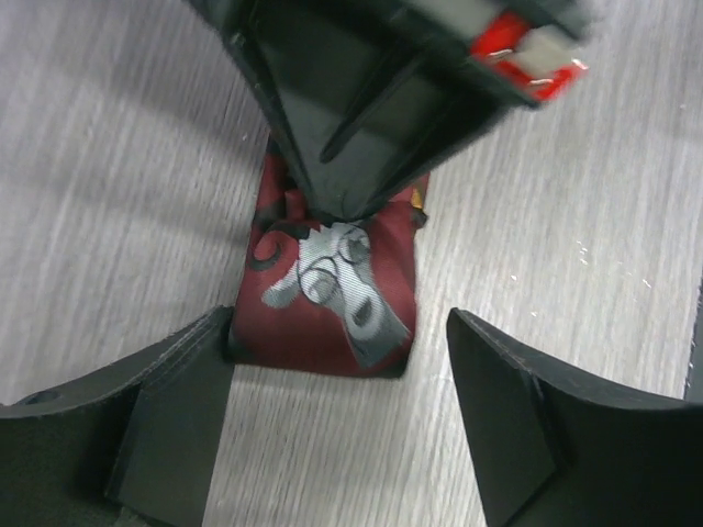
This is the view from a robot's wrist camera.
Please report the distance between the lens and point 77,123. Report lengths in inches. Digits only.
5.8
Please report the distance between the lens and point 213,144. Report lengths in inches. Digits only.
6.3
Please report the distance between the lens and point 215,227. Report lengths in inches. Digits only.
6.2
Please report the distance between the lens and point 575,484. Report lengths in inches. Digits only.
2.7
